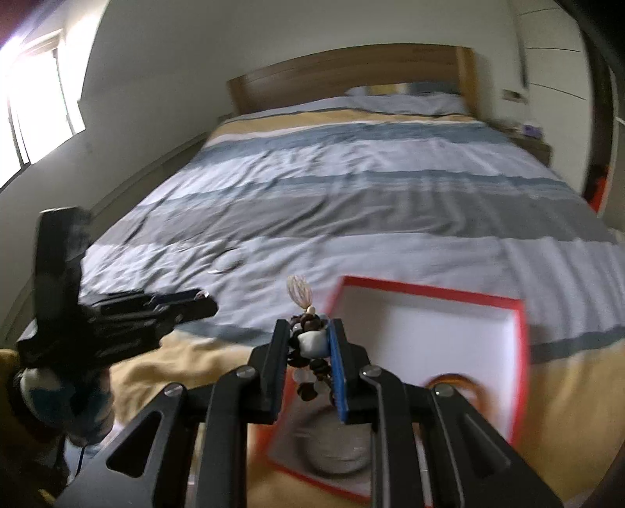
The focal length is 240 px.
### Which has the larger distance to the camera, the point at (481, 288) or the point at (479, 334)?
The point at (481, 288)

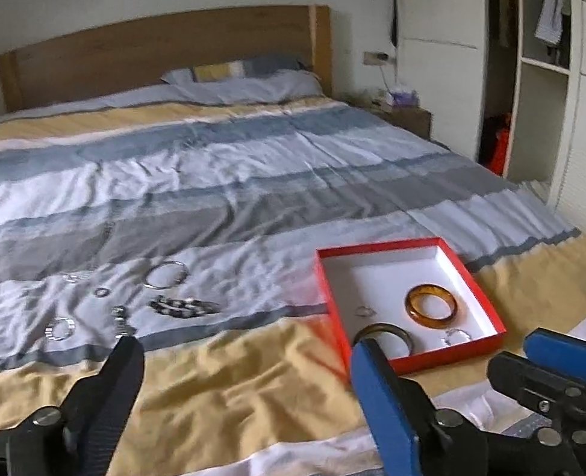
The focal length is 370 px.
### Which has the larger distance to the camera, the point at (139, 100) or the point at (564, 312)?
The point at (139, 100)

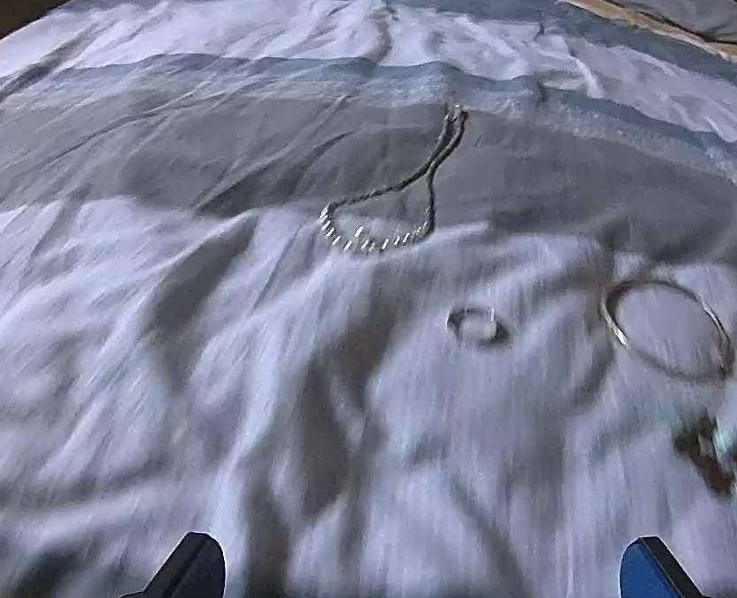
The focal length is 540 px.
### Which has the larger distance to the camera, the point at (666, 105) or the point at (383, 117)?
The point at (666, 105)

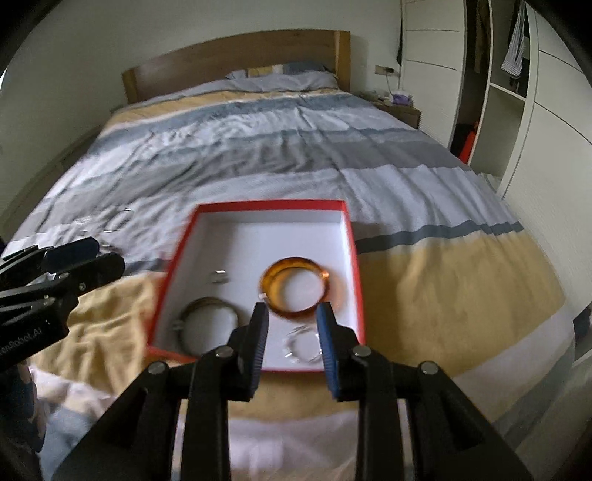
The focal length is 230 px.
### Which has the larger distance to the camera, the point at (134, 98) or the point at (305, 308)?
The point at (134, 98)

